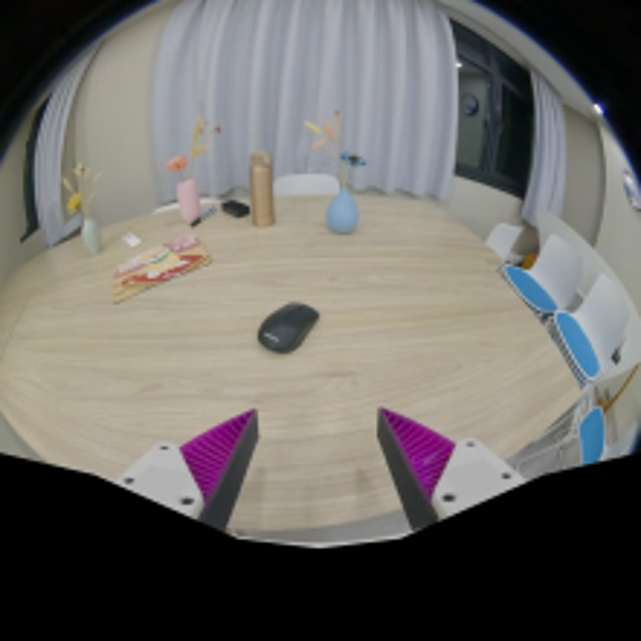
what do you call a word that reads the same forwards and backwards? a palindrome
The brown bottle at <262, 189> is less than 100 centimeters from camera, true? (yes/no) Yes.
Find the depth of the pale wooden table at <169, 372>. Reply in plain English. The pale wooden table at <169, 372> is at a depth of 31.2 centimeters.
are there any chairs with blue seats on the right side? yes, there are
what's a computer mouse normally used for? it's used to move the pointer and click on things on a computer screen.
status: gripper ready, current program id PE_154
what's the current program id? the current program id is PE_154.
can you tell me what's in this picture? a gripper is facing a pale wooden table with a few things on it, including small vases of flowers, with curtains and chairs around the room.
